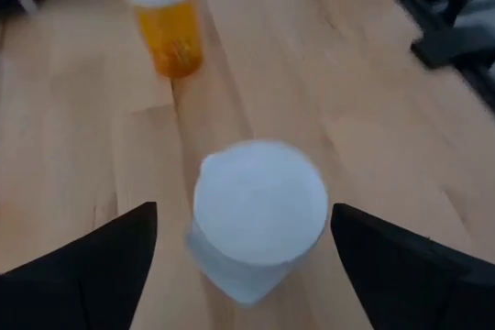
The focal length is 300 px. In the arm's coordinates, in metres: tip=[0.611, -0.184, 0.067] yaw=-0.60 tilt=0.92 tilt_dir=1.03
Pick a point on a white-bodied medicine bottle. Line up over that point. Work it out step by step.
White-bodied medicine bottle: at (258, 207)
Going straight down, the gripper lands at: (251, 219)
Error right in the picture ≈ 0.002 m
Error up in the picture ≈ -0.008 m (measured in the arm's xy plane; from this camera angle, the point appears above the landing spot)
Picture right, in the arm's axes = (cos(yaw), sin(yaw)) = (cos(-0.60), sin(-0.60)) = (0.825, -0.565)
Picture up, in the arm's axes = (-sin(yaw), cos(yaw)) = (0.565, 0.825)
Move = error right × picture right + error up × picture up = 0.002 × (0.825, -0.565) + (-0.008) × (0.565, 0.825) = (-0.003, -0.008) m
Goal = tip + move = (0.611, -0.184) + (-0.003, -0.008) = (0.608, -0.192) m
Length of the move = √((-0.003)² + (-0.008)²) = 0.009 m
Lined up to begin with (within 0.02 m)? 0.009 < 0.02, so yes
